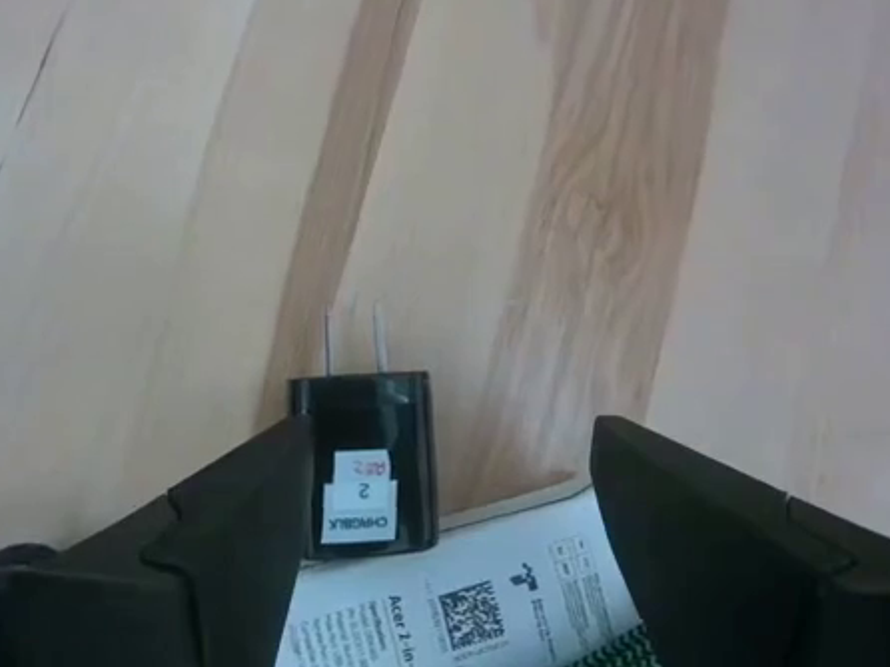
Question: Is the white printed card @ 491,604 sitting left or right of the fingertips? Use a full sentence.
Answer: Relative to the end effector, the white printed card @ 491,604 falls on the right.

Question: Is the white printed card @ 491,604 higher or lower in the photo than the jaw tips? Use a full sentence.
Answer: In the photo, the white printed card @ 491,604 appears lower than the jaw tips.

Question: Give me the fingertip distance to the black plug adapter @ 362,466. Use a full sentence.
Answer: Measured at the fingertips, my distance to the black plug adapter @ 362,466 is 3.2 centimetres.

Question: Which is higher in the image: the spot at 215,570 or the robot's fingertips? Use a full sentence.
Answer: The robot's fingertips are higher in the image.

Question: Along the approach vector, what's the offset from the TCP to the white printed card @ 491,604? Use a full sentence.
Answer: The axial distance from the jaws to the white printed card @ 491,604 is 2.1 centimetres.

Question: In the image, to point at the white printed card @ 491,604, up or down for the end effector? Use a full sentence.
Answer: For the fingers to point right at the white printed card @ 491,604, the wrist-cam view says move down.

